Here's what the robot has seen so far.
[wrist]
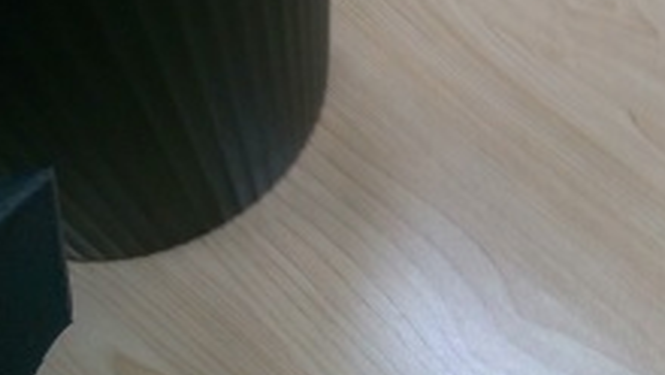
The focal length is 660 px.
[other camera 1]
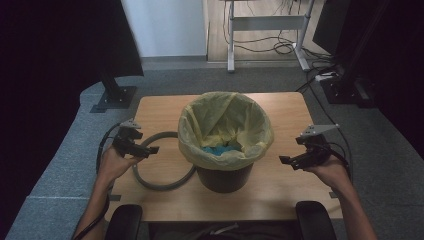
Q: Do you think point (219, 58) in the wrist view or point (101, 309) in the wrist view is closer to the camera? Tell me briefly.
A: Going with point (219, 58) in the wrist view.
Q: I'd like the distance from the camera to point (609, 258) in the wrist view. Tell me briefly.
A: Around 10.7 inches.
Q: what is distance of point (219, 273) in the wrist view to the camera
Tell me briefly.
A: 10.9 inches.
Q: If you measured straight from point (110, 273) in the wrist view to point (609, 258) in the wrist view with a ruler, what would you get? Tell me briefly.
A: 8.2 inches or so.
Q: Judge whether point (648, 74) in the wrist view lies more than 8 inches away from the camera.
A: yes
